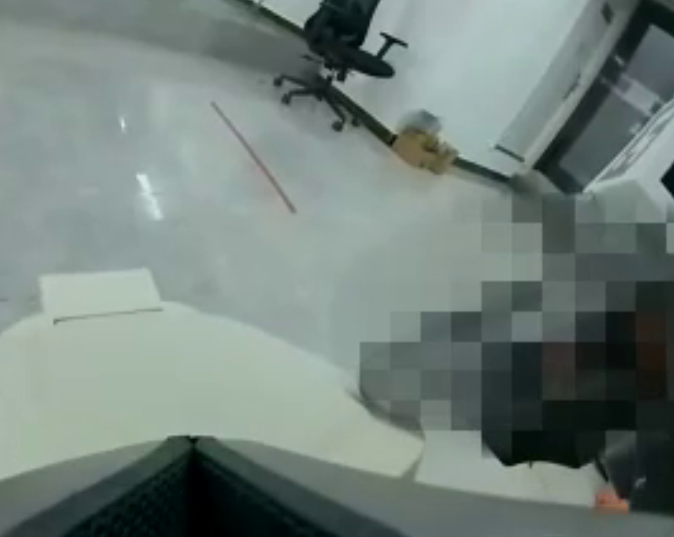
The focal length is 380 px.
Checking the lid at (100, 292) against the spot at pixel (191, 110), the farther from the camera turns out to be the spot at pixel (191, 110).
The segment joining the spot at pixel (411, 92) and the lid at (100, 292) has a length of 2.79 meters.
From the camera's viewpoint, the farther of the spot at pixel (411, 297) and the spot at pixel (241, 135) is the spot at pixel (241, 135).
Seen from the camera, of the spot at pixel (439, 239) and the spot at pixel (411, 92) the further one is the spot at pixel (411, 92).
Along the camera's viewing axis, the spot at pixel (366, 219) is 1.66 meters out.
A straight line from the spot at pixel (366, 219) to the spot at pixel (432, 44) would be 1.65 meters long.
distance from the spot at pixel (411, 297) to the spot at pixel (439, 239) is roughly 0.66 meters
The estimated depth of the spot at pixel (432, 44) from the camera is 2.51 meters.
